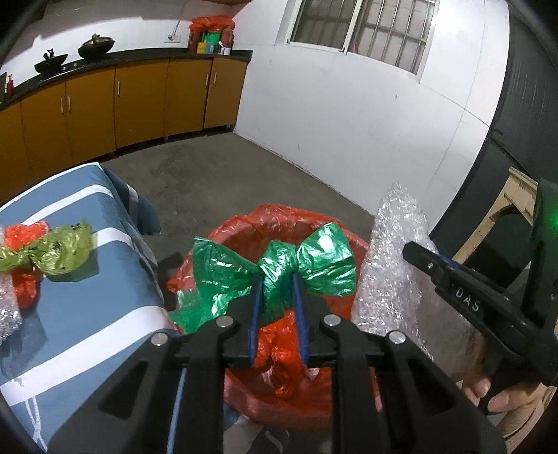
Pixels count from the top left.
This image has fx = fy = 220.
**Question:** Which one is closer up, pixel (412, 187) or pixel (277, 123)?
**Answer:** Pixel (412, 187), by the look of it.

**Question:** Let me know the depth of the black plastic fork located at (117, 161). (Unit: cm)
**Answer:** No black plastic fork in view, so I can't say.

